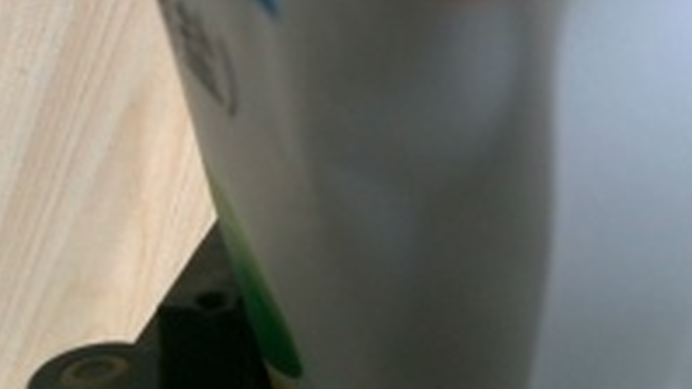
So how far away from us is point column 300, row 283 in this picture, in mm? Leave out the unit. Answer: 63
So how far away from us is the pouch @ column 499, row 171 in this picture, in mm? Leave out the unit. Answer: 46
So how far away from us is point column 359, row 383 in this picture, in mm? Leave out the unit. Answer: 66
